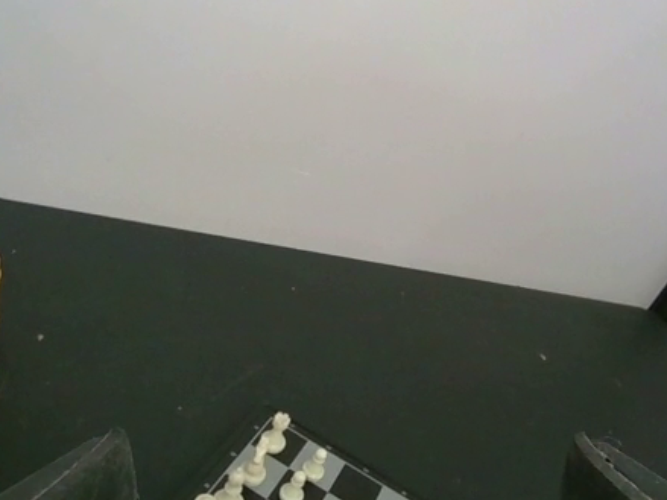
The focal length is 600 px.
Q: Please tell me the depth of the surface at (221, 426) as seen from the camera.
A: The depth is 0.438 m.
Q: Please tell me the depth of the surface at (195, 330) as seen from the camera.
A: The depth is 0.519 m.
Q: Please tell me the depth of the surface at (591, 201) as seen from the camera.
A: The depth is 0.800 m.
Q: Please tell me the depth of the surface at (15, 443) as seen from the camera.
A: The depth is 0.374 m.
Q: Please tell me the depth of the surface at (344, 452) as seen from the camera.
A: The depth is 0.435 m.
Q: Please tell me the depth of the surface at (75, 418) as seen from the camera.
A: The depth is 0.404 m.
